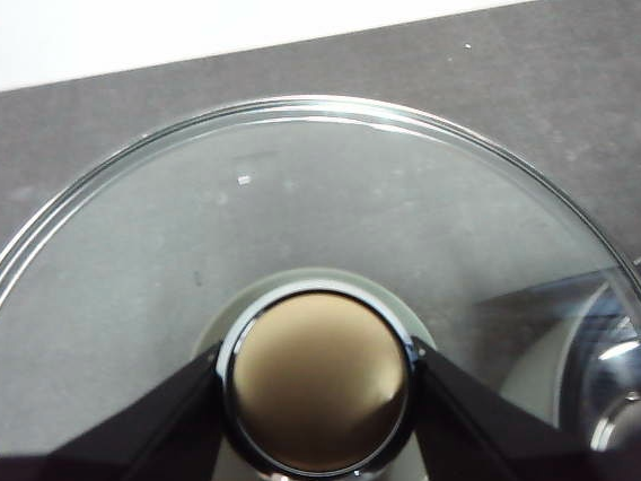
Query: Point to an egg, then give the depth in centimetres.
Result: not found
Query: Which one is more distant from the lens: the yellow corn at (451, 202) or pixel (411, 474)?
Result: not found
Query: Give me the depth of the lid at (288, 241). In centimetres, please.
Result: 47.7
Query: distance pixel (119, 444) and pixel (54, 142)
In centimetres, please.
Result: 54.6
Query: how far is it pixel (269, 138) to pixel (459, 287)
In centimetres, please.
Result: 24.4
